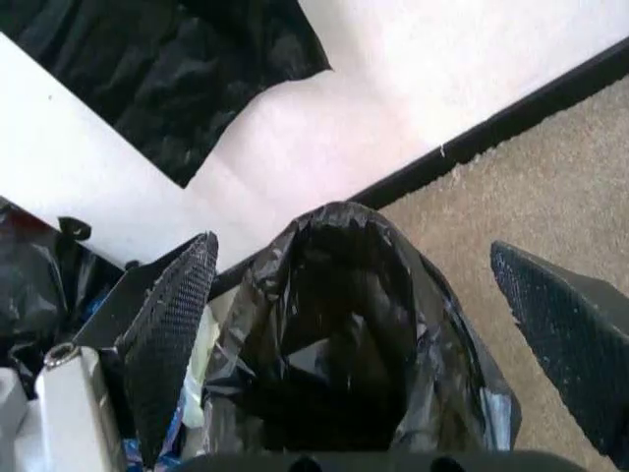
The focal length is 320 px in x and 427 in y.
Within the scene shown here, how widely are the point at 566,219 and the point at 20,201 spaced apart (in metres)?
0.998

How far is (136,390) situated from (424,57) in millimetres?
495

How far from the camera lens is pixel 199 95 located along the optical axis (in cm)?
46.4

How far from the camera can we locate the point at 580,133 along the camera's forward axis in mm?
479

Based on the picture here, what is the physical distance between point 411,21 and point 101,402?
0.475 meters

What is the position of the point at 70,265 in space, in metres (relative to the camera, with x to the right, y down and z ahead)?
(-0.542, 0.046, 0.713)

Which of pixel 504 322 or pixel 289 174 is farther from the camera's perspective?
pixel 289 174

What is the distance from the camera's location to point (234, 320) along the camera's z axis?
0.355 meters

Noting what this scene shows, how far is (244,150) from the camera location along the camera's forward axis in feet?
1.894

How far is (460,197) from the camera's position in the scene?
563mm

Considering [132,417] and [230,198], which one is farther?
[230,198]

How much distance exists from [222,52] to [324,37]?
0.143 m

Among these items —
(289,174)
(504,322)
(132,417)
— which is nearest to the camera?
(132,417)

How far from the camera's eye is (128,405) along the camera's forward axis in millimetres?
68

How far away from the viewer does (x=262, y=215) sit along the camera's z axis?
689mm

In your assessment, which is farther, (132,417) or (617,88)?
(617,88)

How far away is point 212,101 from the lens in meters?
0.477

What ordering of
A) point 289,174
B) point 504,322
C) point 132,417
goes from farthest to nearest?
point 289,174 > point 504,322 > point 132,417

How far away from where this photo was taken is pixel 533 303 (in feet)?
0.317

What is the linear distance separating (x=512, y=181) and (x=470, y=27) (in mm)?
203

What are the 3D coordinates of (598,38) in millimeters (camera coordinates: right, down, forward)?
(406, -209, 442)

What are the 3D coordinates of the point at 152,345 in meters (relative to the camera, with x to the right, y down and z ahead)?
(-0.038, 0.019, 0.076)

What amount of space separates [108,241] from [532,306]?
0.854 m
